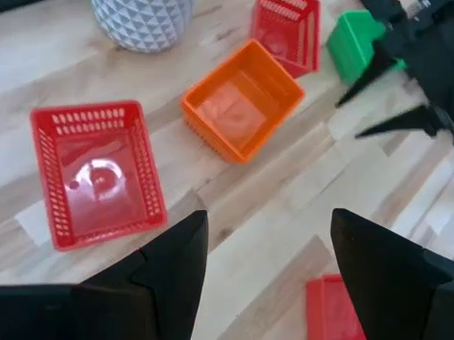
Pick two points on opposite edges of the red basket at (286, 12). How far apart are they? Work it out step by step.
Real size ≈ 11.5 cm
Edge pixels: (251, 35), (318, 35)
Size in the image = 318 - 251 = 67 px
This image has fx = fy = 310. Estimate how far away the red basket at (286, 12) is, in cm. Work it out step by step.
Depth = focal length × real size / size in the image = 310 × 11.5 / 67 = 53.2 cm
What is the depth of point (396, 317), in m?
0.069
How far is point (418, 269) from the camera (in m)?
0.064
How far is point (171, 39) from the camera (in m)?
0.444
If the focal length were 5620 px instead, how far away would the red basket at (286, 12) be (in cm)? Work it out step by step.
Depth = focal length × real size / size in the image = 5620 × 11.5 / 67 = 964.6 cm
